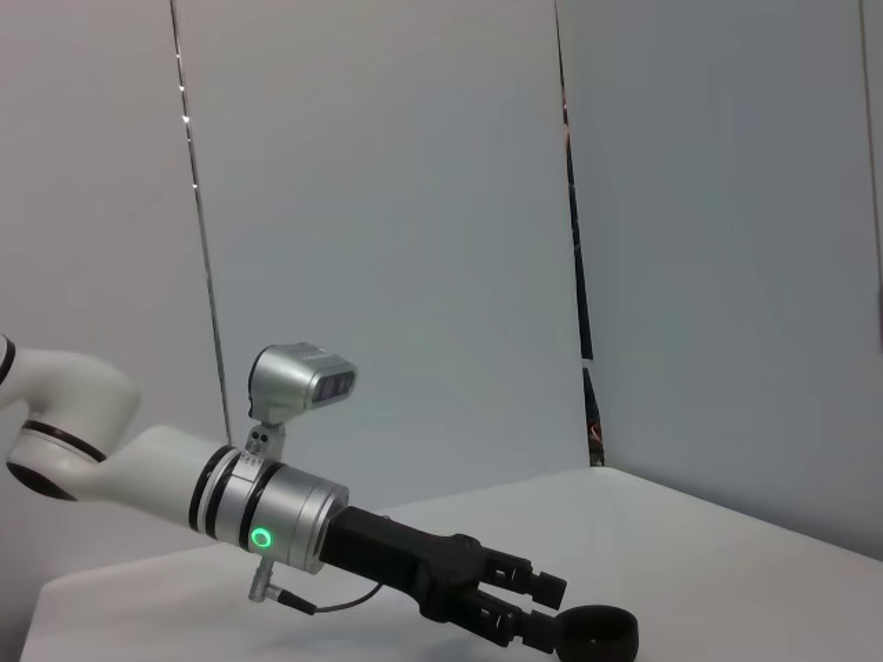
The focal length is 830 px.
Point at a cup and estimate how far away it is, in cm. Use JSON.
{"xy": [595, 639], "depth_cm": 48.7}
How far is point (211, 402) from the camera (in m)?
0.817
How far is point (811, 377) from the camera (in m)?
0.682
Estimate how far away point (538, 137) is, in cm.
92.3
